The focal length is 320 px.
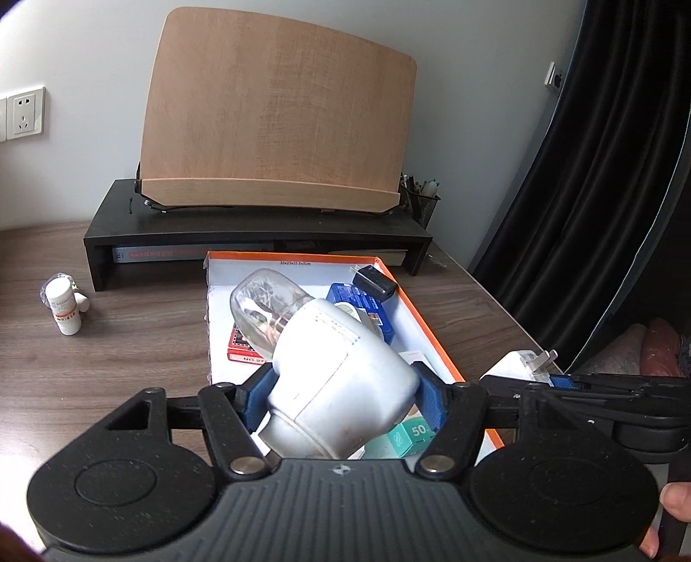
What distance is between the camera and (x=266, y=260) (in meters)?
0.385

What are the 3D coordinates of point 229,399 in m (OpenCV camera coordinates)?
(-0.038, 0.035, 0.099)

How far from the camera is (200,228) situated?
344 mm

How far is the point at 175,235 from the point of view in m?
0.323

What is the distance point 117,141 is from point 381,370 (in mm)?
536

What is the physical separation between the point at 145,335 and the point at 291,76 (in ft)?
1.205

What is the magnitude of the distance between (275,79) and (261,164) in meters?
0.120

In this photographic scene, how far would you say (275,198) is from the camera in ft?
1.337

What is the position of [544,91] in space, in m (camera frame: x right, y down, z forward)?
(0.562, -0.566, 0.631)

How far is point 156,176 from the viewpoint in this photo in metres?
0.334

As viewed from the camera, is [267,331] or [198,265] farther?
[198,265]

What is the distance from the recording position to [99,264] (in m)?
0.300

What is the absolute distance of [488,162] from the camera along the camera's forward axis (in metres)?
0.727

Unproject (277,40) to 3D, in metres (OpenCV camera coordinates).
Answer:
(-0.088, -0.336, 0.322)

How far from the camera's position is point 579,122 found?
0.575 m

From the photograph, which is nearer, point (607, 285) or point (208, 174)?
point (208, 174)

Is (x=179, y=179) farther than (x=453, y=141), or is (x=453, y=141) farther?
(x=453, y=141)

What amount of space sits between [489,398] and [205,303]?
0.337m

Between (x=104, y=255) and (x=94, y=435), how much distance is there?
14.16 inches

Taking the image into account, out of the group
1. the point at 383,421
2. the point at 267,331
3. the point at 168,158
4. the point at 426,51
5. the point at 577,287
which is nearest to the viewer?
the point at 383,421

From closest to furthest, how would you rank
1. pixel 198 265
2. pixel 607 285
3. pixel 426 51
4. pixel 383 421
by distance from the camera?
pixel 383 421
pixel 198 265
pixel 426 51
pixel 607 285

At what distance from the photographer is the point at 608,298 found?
605 millimetres

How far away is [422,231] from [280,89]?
0.998 ft
